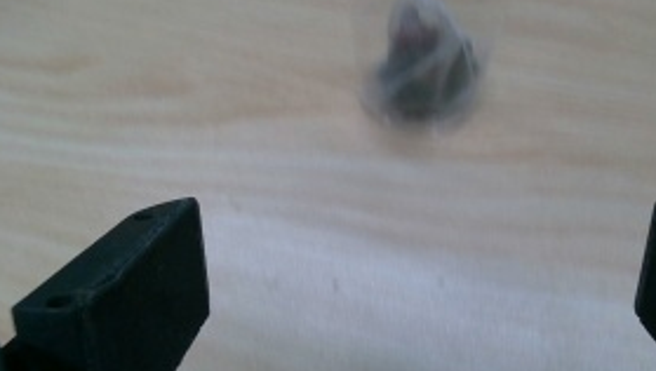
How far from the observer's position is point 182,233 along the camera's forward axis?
89 millimetres

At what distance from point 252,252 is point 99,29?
0.484ft

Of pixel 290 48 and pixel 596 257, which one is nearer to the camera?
pixel 596 257

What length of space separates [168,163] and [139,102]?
0.123ft

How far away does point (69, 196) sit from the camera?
7.52 inches

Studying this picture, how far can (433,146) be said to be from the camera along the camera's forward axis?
19.2 centimetres

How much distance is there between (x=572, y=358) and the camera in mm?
140

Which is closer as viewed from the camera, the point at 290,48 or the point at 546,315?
the point at 546,315

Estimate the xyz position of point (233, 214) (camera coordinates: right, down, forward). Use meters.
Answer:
(-0.032, 0.010, 0.180)

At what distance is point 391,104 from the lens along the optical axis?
197 millimetres

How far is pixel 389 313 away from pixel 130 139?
0.399 ft

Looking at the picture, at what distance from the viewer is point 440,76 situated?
187mm

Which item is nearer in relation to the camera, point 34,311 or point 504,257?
point 34,311

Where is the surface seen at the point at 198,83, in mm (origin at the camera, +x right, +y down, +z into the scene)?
(-53, -43, 223)

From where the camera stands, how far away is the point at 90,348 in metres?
0.07

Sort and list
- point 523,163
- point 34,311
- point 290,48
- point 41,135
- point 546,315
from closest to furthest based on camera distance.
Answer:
point 34,311, point 546,315, point 523,163, point 41,135, point 290,48

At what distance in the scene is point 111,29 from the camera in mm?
250

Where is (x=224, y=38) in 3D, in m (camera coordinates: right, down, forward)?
(-0.046, -0.067, 0.241)

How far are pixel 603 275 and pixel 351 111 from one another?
0.11 metres

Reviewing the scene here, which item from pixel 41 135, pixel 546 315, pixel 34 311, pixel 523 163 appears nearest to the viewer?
pixel 34 311

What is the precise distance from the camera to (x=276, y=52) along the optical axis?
0.23 metres
